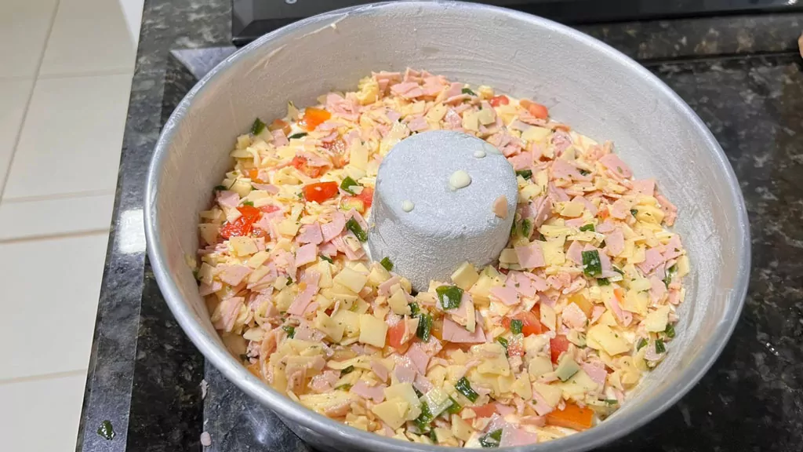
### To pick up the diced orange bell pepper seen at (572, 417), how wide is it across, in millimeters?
11

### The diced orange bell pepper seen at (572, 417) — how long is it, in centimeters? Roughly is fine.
2

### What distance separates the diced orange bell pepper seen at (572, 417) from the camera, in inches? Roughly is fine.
14

